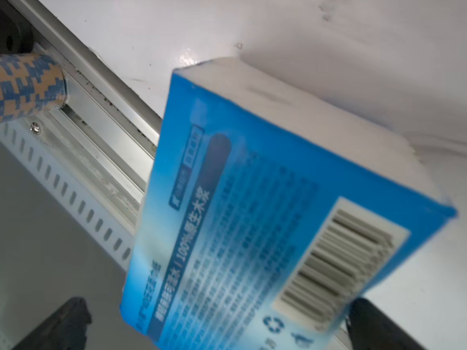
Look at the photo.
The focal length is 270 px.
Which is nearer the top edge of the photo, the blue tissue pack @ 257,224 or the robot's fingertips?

the blue tissue pack @ 257,224

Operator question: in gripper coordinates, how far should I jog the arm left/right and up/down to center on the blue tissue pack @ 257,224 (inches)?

0.5 right, 1.2 up

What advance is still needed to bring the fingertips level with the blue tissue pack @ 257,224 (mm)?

10

